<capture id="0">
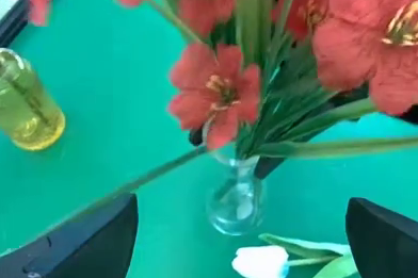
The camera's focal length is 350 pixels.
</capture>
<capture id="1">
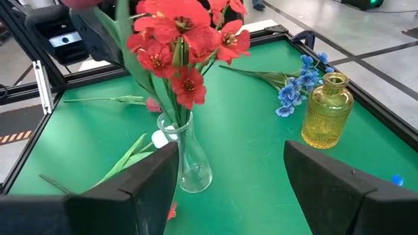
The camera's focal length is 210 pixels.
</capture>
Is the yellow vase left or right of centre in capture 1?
right

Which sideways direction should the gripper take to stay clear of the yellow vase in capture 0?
right

